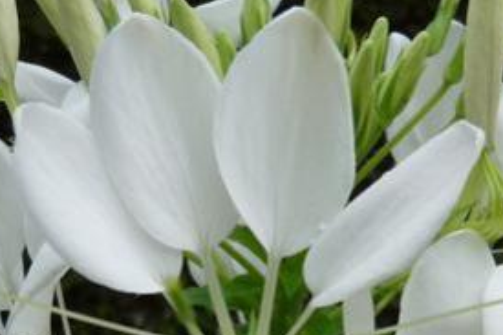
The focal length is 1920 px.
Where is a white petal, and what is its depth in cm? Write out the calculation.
Location: (288, 132)
Edge pixels: (286, 255), (291, 8)
Span in pixels = √((291 − 286)² + (255 − 8)²) = 247 px
Real span ≈ 3.1 cm
Depth = focal length × real span / span in pixels = 1920 × 3.1 / 247 = 24.1 cm
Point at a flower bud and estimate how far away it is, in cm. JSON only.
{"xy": [485, 41], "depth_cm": 26.0}
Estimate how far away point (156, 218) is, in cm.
25.2
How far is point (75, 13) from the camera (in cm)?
28.1
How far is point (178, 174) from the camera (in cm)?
25.1
